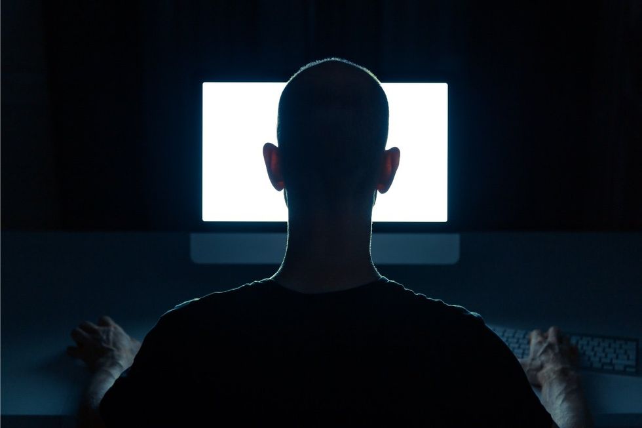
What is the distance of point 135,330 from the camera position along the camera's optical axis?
3.78 ft

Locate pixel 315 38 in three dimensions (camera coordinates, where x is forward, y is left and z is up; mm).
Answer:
(1674, 16, 512)

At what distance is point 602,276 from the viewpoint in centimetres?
134

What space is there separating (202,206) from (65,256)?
1.24 ft

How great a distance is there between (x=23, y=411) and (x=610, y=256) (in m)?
1.24

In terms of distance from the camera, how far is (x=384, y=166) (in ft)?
2.17

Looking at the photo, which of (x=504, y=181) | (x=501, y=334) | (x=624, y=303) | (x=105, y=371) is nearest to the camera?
(x=105, y=371)

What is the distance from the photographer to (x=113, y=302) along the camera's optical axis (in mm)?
1307

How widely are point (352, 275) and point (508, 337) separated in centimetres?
59

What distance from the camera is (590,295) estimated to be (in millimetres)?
1314

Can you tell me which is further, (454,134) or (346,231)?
(454,134)

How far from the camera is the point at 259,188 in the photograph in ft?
4.13

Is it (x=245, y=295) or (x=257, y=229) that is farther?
(x=257, y=229)

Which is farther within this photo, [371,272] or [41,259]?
[41,259]

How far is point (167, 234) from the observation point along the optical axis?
1353 millimetres

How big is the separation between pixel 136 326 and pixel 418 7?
1185mm

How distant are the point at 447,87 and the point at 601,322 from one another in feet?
1.96

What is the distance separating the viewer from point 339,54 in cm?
167

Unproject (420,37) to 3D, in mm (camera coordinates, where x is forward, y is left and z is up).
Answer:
(1685, -295, 520)

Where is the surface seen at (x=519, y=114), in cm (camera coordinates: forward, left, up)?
(172, -60, 30)

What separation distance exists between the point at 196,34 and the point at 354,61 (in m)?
0.47

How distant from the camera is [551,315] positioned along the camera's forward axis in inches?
48.8

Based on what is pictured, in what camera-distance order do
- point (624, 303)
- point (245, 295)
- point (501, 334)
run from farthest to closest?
point (624, 303) > point (501, 334) > point (245, 295)
